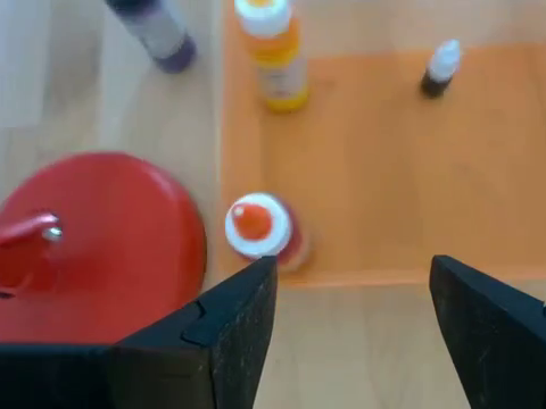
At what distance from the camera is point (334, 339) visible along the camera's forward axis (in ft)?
0.76

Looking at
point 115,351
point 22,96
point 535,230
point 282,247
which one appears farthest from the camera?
point 22,96

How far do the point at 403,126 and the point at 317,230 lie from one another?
98mm

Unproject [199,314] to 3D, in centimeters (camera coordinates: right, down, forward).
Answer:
(-1.3, 2.0, 7.0)

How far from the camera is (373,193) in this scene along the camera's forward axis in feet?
0.82

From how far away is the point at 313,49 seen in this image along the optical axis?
0.28 meters

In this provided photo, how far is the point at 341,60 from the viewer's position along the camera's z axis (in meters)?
0.28

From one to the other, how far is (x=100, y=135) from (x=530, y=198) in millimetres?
317

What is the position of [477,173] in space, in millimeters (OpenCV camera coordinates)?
(142, -22, 242)

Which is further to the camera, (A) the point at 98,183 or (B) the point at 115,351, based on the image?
(A) the point at 98,183

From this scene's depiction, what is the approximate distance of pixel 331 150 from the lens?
263 millimetres

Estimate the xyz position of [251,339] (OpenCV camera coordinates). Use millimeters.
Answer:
(-4, 29, 80)

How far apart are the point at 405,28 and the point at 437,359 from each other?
0.792 ft

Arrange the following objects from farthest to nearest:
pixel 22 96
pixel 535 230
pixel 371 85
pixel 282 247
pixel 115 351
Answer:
pixel 22 96, pixel 371 85, pixel 535 230, pixel 282 247, pixel 115 351

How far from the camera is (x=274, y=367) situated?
0.772 feet

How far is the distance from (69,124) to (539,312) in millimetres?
328

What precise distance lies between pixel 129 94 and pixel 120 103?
10 mm

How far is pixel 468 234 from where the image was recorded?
234 millimetres

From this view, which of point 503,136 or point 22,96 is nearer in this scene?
point 503,136

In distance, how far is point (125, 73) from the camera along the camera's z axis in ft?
1.01

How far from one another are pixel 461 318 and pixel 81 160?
26.0 centimetres

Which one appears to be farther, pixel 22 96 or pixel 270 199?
pixel 22 96

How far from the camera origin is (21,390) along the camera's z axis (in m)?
0.04
